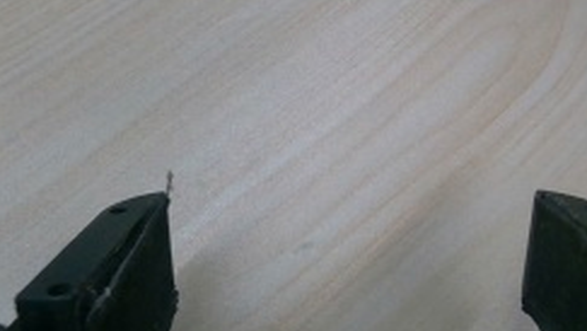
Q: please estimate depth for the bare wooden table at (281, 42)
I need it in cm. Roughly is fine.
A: The depth is 14 cm.
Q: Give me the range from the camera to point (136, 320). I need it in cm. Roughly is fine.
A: Maybe 8 cm.
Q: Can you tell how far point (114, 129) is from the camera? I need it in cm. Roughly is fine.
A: 13 cm, roughly.
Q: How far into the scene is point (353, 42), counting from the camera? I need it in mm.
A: Around 142 mm.
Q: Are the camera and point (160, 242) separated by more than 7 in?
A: no
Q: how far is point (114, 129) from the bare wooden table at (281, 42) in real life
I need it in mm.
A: It's about 48 mm.
